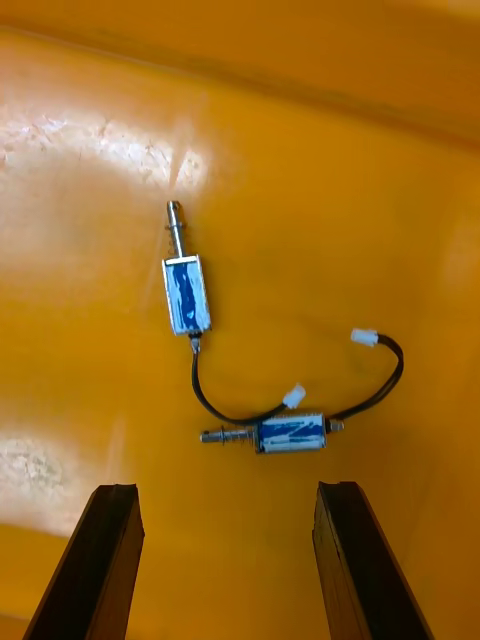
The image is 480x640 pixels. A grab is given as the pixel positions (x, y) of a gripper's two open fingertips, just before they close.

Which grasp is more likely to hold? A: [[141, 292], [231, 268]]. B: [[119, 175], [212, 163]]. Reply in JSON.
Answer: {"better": "A", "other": "misses"}

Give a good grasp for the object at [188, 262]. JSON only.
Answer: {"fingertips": [[139, 274], [228, 259]]}

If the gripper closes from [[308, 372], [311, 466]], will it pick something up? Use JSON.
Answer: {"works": true}

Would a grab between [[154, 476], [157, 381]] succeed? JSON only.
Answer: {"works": false, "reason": "misses"}

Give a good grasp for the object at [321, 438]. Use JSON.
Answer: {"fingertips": [[254, 387], [266, 464]]}

